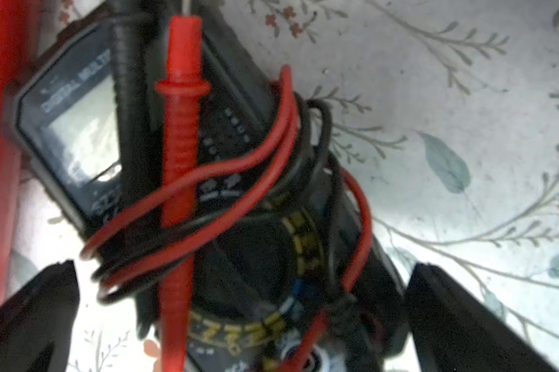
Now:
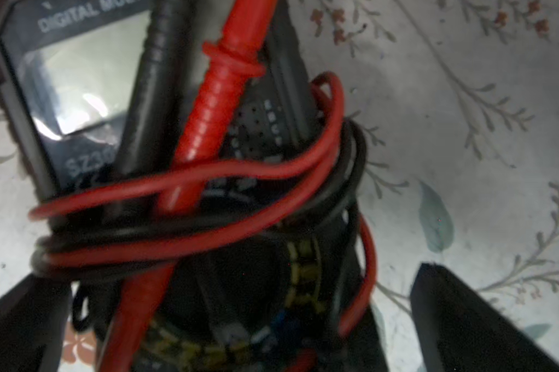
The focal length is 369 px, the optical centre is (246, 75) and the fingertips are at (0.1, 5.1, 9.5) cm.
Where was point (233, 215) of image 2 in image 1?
[226, 208]
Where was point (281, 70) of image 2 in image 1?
[229, 81]
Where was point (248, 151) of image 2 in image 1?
[225, 154]
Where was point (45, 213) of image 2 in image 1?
[90, 250]
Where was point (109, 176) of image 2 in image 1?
[123, 206]
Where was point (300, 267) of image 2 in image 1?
[300, 238]
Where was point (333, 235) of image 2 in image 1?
[320, 202]
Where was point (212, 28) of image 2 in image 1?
[164, 68]
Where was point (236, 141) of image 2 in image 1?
[213, 149]
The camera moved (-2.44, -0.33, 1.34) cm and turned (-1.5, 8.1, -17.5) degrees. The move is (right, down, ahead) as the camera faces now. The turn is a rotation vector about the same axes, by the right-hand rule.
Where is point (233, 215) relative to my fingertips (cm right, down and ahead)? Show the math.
In image 1: (226, 208)
Lens distortion: small
Corrected for the turn = (226, 208) rotated by (1.5, -8.1, 17.5) degrees = (135, 180)
Parallax in x = 135 - 233 = -98 px
Pixels from centre = 135 - 246 = -111 px
Depth = (focal length * move right - pixels from centre * move ahead) / parallax = (369 * (-2.44) - (-111) * 1.34) / (-98) = (-900.36 - (-148.74)) / (-98) = -751.62 / (-98) = 7.7 cm
Right of the camera ≈ -0.3 cm
Down from the camera ≈ 2.7 cm
From the fingertips = (right, down, depth) - fingertips = (-0.3, 2.7, 7.7) - (0.1, 5.1, 9.5) = (-0.4, -2.4, -1.8) cm
Between the fingers? no
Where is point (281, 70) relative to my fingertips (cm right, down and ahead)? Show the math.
In image 1: (229, 81)
Lens distortion: small
Corrected for the turn = (229, 81) rotated by (1.5, -8.1, 17.5) degrees = (177, 58)
Parallax in x = 177 - 281 = -104 px
Pixels from centre = 177 - 246 = -69 px
Depth = (focal length * move right - pixels from centre * move ahead) / parallax = (369 * (-2.44) - (-69) * 1.34) / (-104) = (-900.36 - (-92.46)) / (-104) = -807.9 / (-104) = 7.8 cm
Right of the camera = (x - centre x) * depth / focal length = (281 - 246) * 7.8 / 369 = 0.7 cm
Down from the camera = (y - centre y) * depth / focal length = (70 - 75) * 7.8 / 369 = -0.1 cm
From the fingertips = (right, down, depth) - fingertips = (0.7, -0.1, 7.8) - (0.1, 5.1, 9.5) = (0.6, -5.2, -1.7) cm
Between the fingers? no
